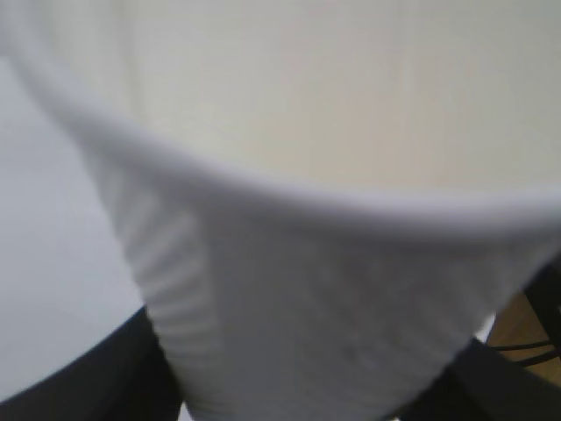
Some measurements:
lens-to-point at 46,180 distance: 0.38 m
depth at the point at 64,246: 0.33 m
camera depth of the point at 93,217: 0.35 m
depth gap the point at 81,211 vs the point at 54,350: 0.10 m
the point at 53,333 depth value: 0.27 m
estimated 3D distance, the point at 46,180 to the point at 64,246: 0.09 m
